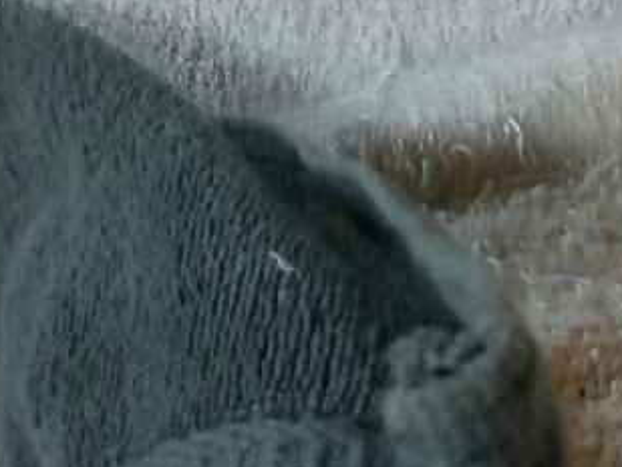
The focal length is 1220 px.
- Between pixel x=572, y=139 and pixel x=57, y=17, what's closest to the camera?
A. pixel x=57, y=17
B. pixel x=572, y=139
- B
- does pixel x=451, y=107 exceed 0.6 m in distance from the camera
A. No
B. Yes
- A
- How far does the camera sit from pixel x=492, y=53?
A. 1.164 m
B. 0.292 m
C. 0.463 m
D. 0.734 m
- B
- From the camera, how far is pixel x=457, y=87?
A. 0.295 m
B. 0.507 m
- A
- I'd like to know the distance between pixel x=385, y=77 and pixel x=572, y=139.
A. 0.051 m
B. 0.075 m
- A
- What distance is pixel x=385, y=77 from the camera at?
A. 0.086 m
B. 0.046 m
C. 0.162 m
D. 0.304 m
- D
